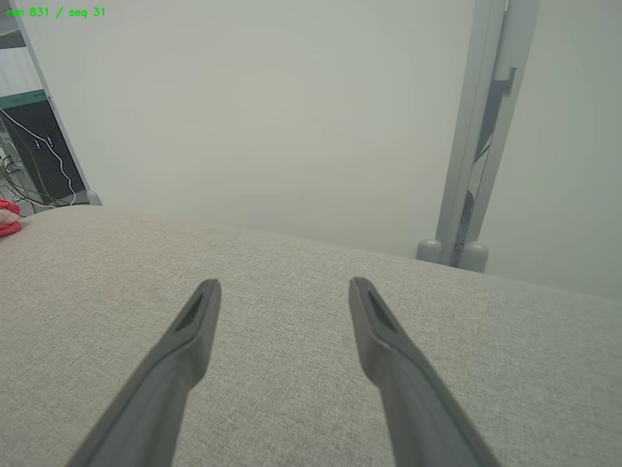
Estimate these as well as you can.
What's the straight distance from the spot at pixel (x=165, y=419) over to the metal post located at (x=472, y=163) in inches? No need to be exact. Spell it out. Twenty-two inches.
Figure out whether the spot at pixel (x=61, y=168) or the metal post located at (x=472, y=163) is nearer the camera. The metal post located at (x=472, y=163).
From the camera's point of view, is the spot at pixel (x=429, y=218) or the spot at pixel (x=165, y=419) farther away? The spot at pixel (x=429, y=218).
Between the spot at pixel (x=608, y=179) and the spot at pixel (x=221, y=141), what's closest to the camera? The spot at pixel (x=608, y=179).
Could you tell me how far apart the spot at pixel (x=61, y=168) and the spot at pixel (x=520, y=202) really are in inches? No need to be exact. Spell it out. Seventy-five inches.
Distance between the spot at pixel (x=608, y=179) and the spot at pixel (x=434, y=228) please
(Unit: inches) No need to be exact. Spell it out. Nine inches.
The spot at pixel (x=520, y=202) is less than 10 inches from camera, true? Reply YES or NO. NO.
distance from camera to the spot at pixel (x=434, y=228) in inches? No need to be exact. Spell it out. Twenty-three inches.
